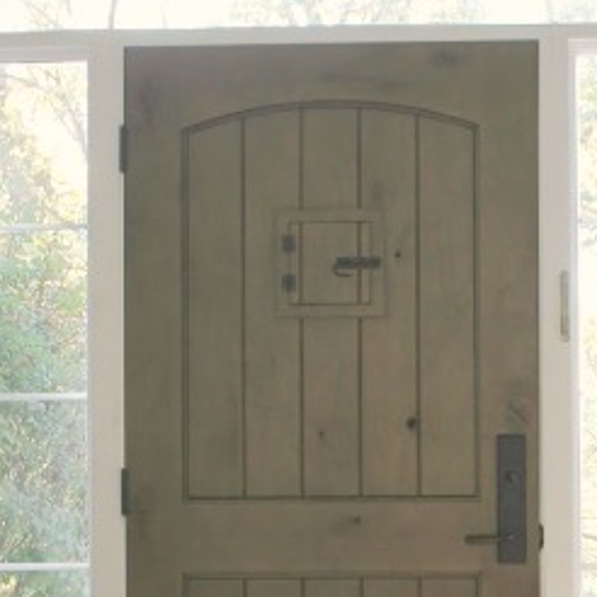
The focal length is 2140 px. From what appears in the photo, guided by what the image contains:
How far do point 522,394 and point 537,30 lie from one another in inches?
31.2

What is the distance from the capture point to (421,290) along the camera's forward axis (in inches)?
183

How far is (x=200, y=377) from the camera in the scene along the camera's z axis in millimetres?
4690

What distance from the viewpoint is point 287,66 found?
15.4 ft

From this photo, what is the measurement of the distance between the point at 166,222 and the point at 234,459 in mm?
541

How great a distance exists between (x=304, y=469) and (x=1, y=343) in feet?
2.42

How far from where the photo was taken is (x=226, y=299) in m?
4.69

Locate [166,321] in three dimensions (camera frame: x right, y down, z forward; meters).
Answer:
(-0.29, 0.05, 4.70)

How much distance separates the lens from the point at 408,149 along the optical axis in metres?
4.67

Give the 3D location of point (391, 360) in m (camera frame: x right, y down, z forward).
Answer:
(0.20, 0.13, 4.65)

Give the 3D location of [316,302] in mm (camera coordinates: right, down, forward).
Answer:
(40, 8, 4664)

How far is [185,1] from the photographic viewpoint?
4.78 metres

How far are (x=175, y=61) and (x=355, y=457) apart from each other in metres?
0.96

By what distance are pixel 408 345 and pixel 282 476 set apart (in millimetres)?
395

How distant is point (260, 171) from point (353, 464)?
672mm

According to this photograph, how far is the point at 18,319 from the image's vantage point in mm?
4774

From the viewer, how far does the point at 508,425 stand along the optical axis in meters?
4.62

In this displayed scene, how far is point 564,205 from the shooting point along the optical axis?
4.64 m
